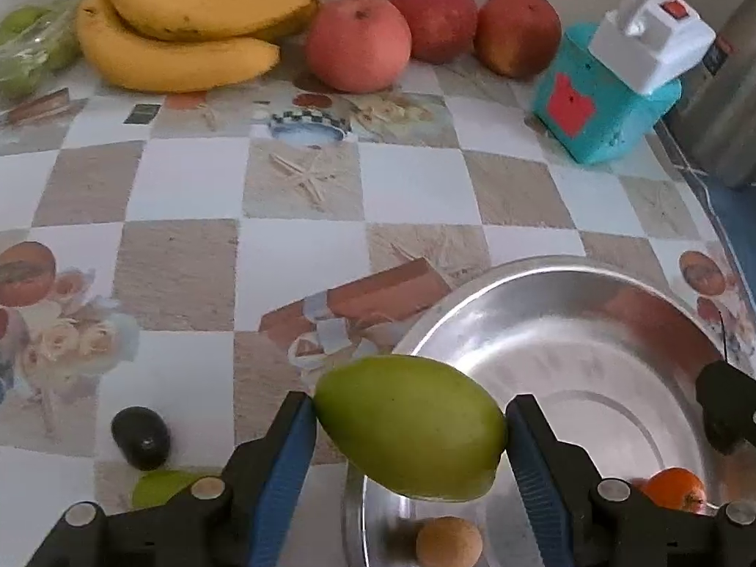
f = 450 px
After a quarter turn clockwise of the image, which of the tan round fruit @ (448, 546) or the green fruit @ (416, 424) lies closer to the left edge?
The tan round fruit.
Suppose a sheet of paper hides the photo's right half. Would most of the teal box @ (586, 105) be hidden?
Yes.
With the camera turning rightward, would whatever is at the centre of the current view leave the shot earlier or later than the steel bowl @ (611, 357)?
Earlier.
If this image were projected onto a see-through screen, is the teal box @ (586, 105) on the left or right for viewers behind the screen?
Left.
